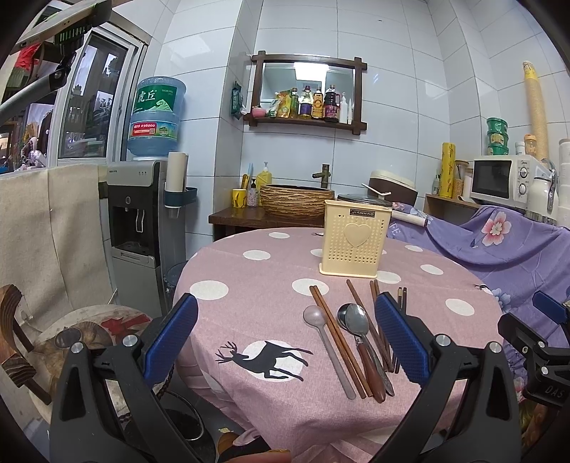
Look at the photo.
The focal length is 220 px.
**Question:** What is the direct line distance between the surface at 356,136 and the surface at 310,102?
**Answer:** Approximately 36.2 cm.

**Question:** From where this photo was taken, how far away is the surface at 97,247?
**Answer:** Approximately 75.5 cm.

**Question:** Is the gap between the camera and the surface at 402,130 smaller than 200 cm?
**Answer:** Yes.

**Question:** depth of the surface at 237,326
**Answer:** Approximately 27.8 cm.

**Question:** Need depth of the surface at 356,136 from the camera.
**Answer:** Approximately 126.2 cm.

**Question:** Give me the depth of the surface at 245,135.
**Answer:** Approximately 132.5 cm.

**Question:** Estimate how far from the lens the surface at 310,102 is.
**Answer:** Approximately 116.8 cm.

